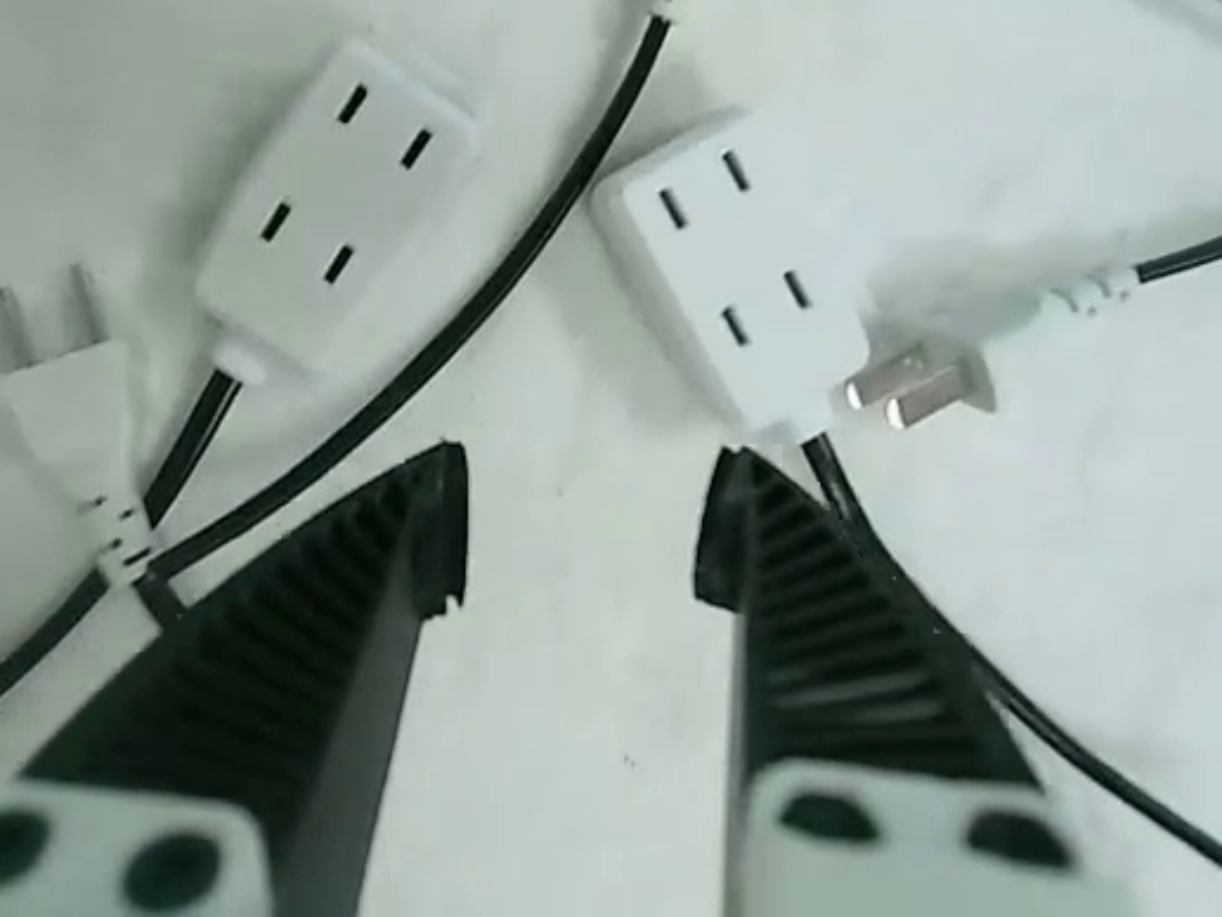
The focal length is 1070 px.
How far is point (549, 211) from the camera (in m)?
0.190
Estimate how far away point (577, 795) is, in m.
0.200
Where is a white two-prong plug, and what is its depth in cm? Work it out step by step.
Position in the image: (69, 398)
Edges: (23, 437), (131, 422)
Apparent size = √((131 − 23)² + (437 − 422)²) = 109 px
Actual size ≈ 1.9 cm
Depth = focal length × actual size / apparent size = 1070 × 1.9 / 109 = 18.7 cm
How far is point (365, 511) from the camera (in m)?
0.119
